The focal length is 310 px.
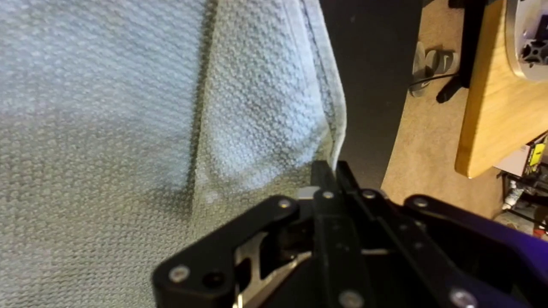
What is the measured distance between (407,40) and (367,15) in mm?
60

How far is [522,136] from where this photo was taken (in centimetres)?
45.7

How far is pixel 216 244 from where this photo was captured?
0.097m

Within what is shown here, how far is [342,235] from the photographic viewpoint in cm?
9.5

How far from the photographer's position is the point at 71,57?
0.154m

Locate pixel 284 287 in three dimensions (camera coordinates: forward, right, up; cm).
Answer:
(8.4, 0.2, -3.5)

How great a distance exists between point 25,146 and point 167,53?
85 millimetres

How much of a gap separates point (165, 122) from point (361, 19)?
174mm

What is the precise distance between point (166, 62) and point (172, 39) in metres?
0.013

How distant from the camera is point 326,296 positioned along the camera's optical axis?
0.070 metres

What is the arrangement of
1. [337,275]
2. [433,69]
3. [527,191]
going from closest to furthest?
[337,275]
[433,69]
[527,191]

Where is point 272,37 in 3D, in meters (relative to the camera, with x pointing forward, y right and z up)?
(0.148, -0.002, 0.055)

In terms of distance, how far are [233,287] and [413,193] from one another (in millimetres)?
1987

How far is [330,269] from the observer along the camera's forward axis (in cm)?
7.8

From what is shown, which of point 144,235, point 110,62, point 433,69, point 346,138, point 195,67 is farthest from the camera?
point 433,69

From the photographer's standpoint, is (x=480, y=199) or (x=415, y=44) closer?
(x=415, y=44)

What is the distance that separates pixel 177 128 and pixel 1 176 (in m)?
0.088

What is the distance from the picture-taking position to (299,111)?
0.159m

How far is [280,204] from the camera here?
119 millimetres

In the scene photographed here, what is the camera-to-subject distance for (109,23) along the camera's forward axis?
15.8 cm

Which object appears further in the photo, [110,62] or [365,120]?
[365,120]

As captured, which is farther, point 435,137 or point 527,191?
point 527,191

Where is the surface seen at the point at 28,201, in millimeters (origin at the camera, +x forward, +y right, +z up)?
(166, -131, -25)
